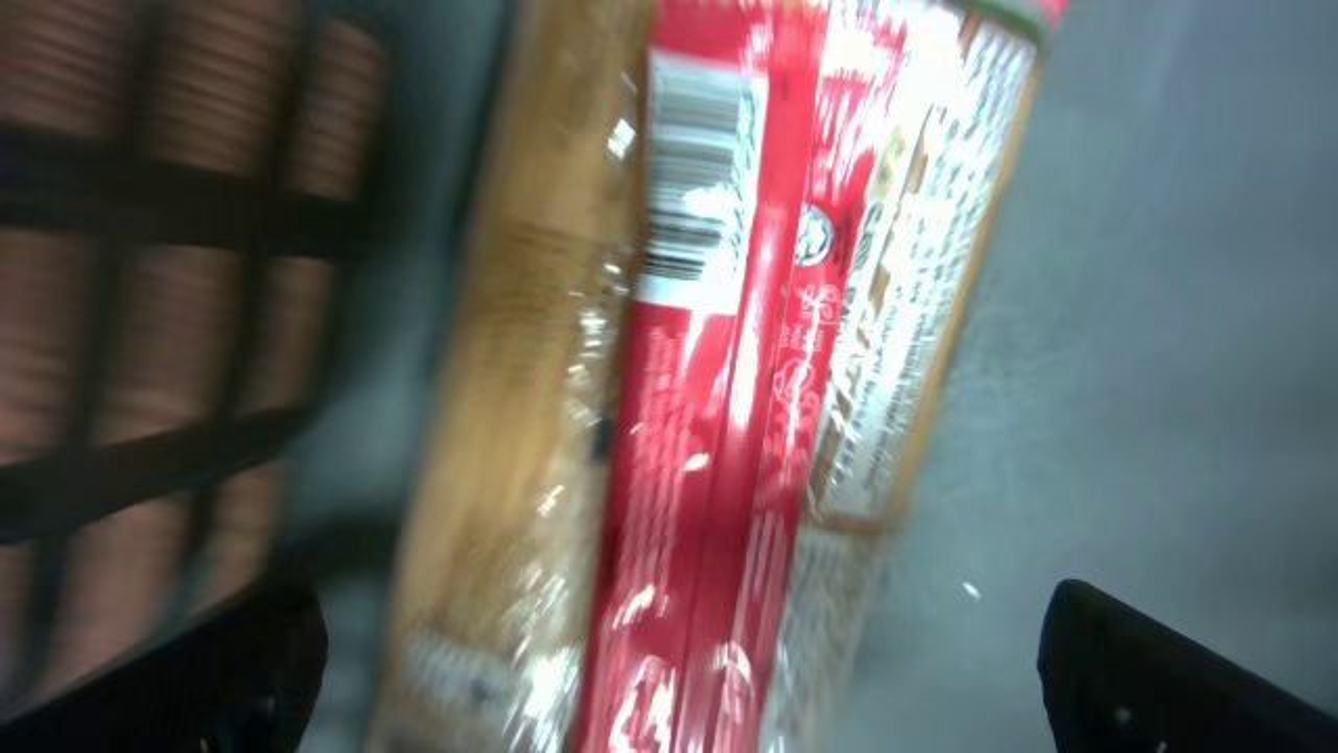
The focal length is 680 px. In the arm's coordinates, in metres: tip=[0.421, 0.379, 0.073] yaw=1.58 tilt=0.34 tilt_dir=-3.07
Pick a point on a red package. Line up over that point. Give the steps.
Red package: pixel (718, 417)
Going straight down, the gripper lands at: (666, 601)
Offset right in the picture ≈ 0.007 m
Offset up in the picture ≈ 0.028 m
Picture right, in the arm's axes = (cos(yaw), sin(yaw)) = (cos(1.58), sin(1.58)) = (-0.009, 1.000)
Picture up, in the arm's axes = (-sin(yaw), cos(yaw)) = (-1.000, -0.009)
Move = offset right × picture right + offset up × picture up = 0.007 × (-0.009, 1.000) + 0.028 × (-1.000, -0.009) = (-0.028, 0.007) m
Target = tip + move = (0.421, 0.379) + (-0.028, 0.007) = (0.393, 0.386) m
Length of the move = √((-0.028)² + 0.007²) = 0.029 m
Lined up before the move (within 0.02 m)? 0.029 ≥ 0.02, so no
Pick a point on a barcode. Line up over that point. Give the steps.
Barcode: pixel (707, 101)
Going straight down, the gripper lands at: (666, 601)
Offset right in the picture ≈ 0.005 m
Offset up in the picture ≈ 0.071 m
Picture right, in the arm's axes = (cos(yaw), sin(yaw)) = (cos(1.58), sin(1.58)) = (-0.009, 1.000)
Picture up, in the arm's axes = (-sin(yaw), cos(yaw)) = (-1.000, -0.009)
Move = offset right × picture right + offset up × picture up = 0.005 × (-0.009, 1.000) + 0.071 × (-1.000, -0.009) = (-0.071, 0.004) m
Target = tip + move = (0.421, 0.379) + (-0.071, 0.004) = (0.350, 0.383) m
Length of the move = √((-0.071)² + 0.004²) = 0.071 m
Lined up before the move (within 0.02 m)? 0.071 ≥ 0.02, so no
